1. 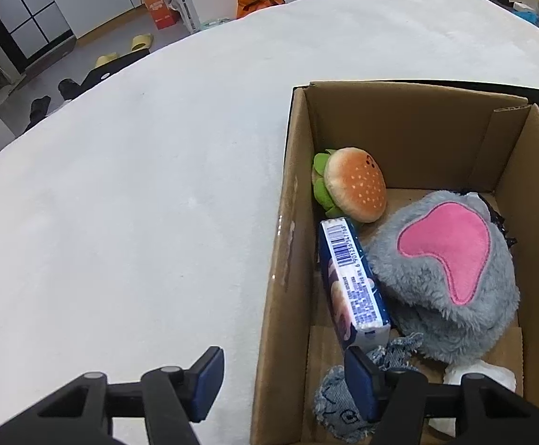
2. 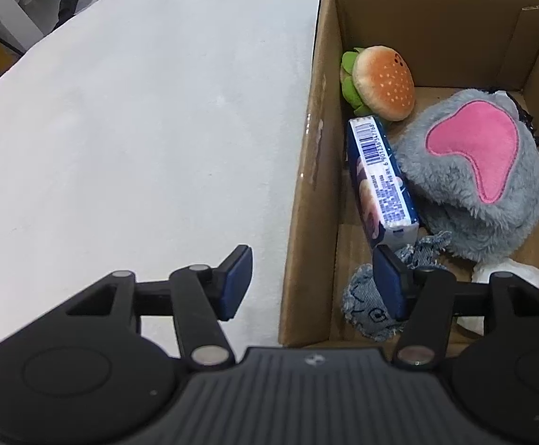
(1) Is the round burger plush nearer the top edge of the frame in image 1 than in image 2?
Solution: no
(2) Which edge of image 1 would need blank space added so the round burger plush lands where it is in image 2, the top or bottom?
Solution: bottom
